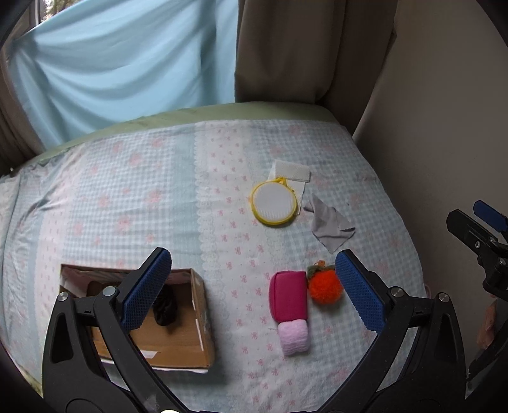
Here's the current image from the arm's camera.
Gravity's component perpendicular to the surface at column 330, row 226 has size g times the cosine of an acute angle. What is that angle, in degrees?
1
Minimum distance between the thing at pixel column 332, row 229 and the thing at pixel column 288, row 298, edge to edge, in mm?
97
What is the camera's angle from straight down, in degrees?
28
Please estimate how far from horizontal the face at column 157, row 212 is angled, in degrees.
0
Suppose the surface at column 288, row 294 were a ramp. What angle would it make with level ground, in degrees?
8
